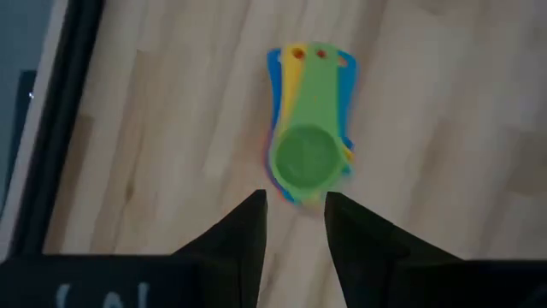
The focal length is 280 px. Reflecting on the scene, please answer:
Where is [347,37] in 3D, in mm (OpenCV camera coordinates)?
(80, -132, 304)

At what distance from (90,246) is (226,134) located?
0.610ft

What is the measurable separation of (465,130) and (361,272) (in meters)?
0.351

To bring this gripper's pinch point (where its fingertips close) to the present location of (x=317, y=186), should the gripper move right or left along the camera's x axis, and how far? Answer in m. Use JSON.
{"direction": "right", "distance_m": 0.027}

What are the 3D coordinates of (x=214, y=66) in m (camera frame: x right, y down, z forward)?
(-0.063, -0.093, 0.285)

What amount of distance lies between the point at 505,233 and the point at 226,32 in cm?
44.4

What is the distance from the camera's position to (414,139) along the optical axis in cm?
33.4

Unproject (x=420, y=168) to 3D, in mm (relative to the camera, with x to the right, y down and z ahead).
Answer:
(180, 15, 341)

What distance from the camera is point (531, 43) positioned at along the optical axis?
0.342 m

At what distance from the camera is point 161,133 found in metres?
0.285

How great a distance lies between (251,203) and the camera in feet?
0.299

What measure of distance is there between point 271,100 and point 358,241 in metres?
0.241

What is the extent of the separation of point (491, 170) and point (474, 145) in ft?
0.150

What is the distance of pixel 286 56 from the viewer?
0.243 meters

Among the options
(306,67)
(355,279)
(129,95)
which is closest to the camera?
(355,279)

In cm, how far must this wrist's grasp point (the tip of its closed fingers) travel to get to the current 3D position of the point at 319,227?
23.2

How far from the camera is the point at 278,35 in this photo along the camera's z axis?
29.1cm

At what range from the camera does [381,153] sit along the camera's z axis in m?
0.329

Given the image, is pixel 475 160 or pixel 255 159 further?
pixel 475 160

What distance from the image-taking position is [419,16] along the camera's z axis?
0.314 meters

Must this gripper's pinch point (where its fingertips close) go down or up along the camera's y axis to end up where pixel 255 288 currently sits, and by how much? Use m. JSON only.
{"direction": "down", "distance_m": 0.019}

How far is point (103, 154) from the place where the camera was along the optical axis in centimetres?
27.9

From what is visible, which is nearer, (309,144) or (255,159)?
(309,144)

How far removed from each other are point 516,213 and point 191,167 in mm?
433

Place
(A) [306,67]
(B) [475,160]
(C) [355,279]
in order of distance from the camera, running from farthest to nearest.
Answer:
(B) [475,160], (A) [306,67], (C) [355,279]

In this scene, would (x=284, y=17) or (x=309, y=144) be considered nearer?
(x=309, y=144)

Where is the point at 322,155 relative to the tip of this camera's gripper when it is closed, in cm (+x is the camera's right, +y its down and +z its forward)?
(3.2, -2.0, 13.8)
